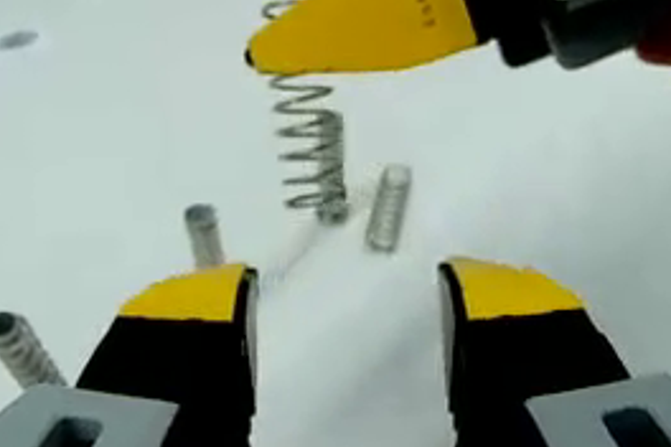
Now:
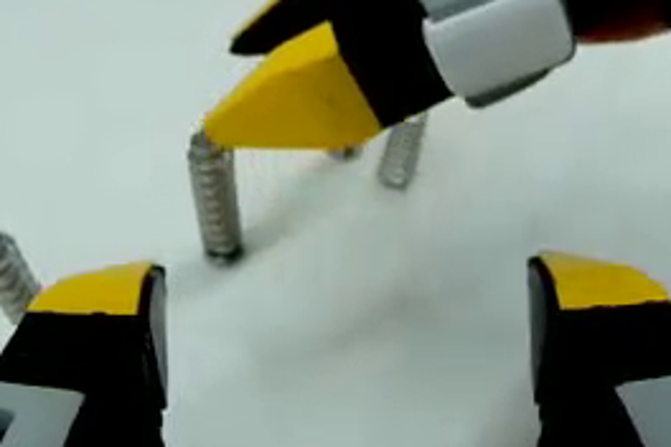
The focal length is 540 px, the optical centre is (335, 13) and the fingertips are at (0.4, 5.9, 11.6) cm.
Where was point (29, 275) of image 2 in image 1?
[45, 357]
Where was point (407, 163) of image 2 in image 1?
[393, 226]
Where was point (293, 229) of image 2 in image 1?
[291, 294]
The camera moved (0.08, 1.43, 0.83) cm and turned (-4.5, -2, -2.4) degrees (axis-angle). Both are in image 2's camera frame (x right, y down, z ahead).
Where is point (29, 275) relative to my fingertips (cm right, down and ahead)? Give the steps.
Same point in image 1: (45, 357)
Lens distortion: too large to triangulate
Depth by eye ~ 13.2 cm
Right of the camera ~ -9.4 cm
Down from the camera ~ 8.1 cm
From the fingertips = (right, down, depth) - fingertips = (-9.4, 8.1, 13.2) - (0.4, 5.9, 11.6) = (-9.8, 2.2, 1.6) cm
Between the fingers? no
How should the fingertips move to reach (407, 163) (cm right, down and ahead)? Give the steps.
Same point in image 1: (393, 226)
Lens distortion: too large to triangulate
Depth by eye ~ 23.5 cm
Right of the camera ~ 3.2 cm
Down from the camera ~ 6.8 cm
From the fingertips = (right, down, depth) - fingertips = (3.2, 6.8, 23.5) - (0.4, 5.9, 11.6) = (2.8, 0.9, 11.9) cm
Between the fingers? no
